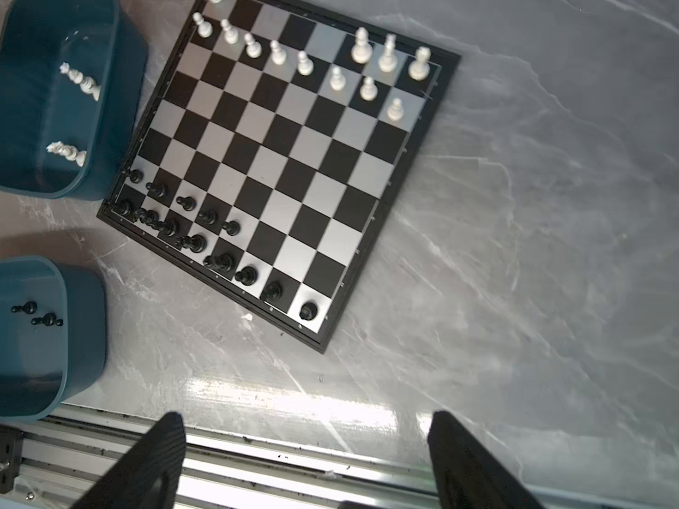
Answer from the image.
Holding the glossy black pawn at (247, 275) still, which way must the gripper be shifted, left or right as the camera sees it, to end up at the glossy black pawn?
left

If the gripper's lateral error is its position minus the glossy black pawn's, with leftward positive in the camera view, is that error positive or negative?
negative

